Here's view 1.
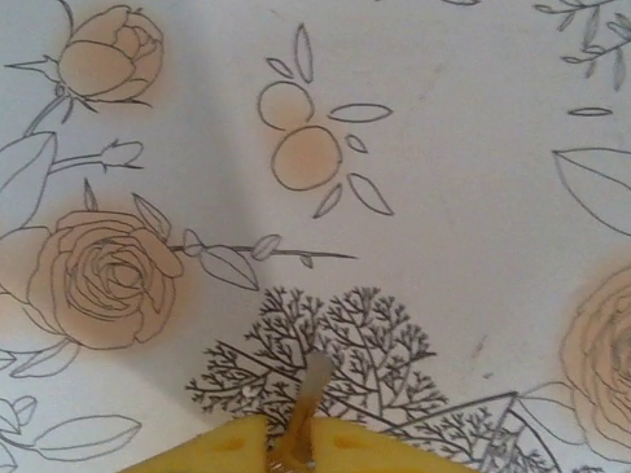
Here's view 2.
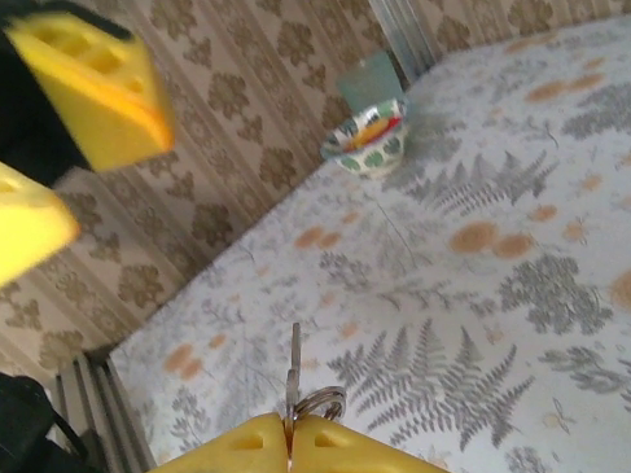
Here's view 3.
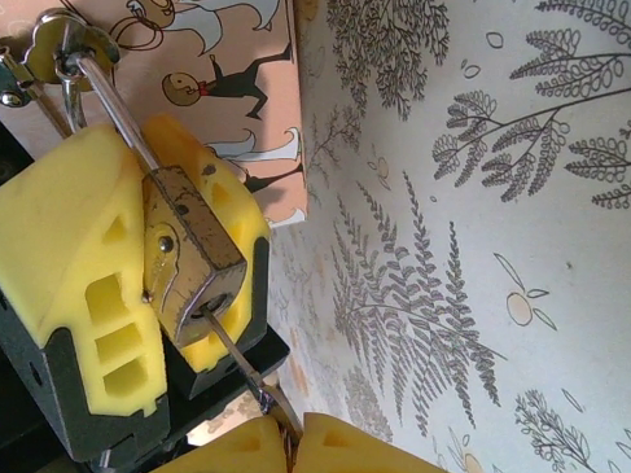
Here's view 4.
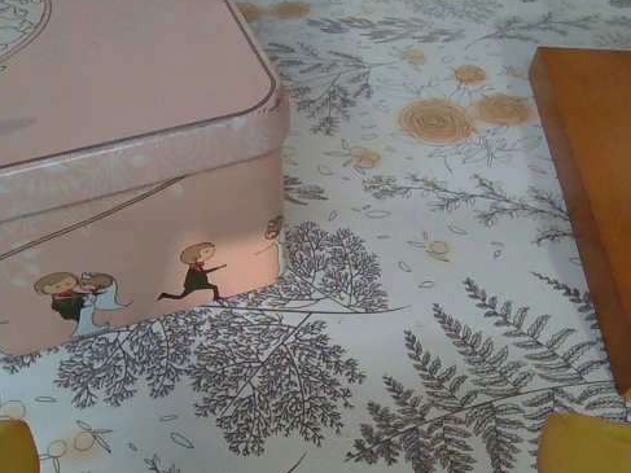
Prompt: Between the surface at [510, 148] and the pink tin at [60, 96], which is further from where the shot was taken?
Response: The surface at [510, 148] is the more distant one.

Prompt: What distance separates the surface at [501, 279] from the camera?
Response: It's about 21.5cm away.

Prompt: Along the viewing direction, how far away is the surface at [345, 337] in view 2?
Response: Close to 42.3cm.

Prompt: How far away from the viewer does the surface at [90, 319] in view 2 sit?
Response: I'd estimate 70.7cm.

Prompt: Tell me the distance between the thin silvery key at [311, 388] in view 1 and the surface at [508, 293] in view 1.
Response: 4.1cm

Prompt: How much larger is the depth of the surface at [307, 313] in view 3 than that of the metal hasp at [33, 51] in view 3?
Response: by 24.3cm

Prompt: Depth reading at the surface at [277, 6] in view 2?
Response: Looks like 78.3cm.

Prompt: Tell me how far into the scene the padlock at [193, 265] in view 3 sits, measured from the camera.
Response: Depth: 9.1cm.

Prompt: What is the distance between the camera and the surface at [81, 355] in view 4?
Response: About 18.5cm.

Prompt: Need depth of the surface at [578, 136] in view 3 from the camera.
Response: 9.0cm from the camera.

